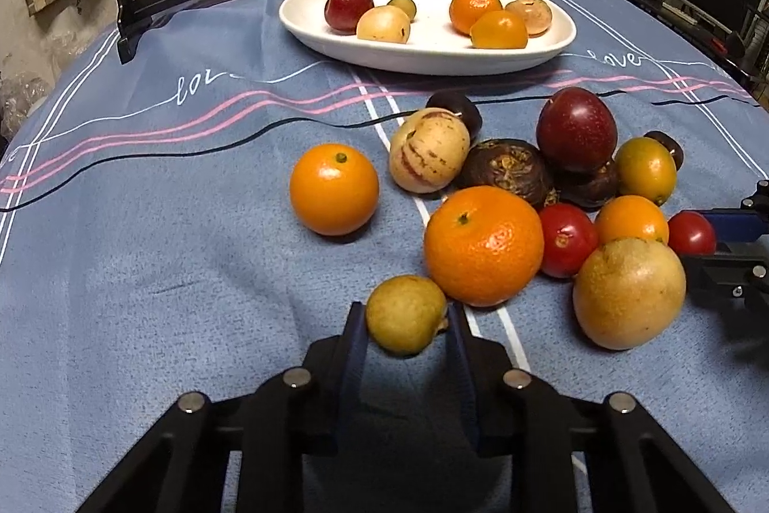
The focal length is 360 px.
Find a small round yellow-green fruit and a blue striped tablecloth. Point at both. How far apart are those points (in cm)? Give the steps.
Small round yellow-green fruit: at (406, 315), depth ≈ 11.2 cm
Blue striped tablecloth: at (147, 271), depth ≈ 12.7 cm
Offset in the image plane ≈ 11.6 cm
Depth offset = 12.7 - 11.2 = 1.5 cm
Distance = sqrt(offset in the image plane^2 + depth offset^2) = sqrt(11.6^2 + 1.5^2) = 11.7 cm
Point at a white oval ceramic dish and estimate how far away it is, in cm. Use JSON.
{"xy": [427, 52], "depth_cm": 18.7}
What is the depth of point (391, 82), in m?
0.224
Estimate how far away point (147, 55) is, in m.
0.277
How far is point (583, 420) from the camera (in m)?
0.065
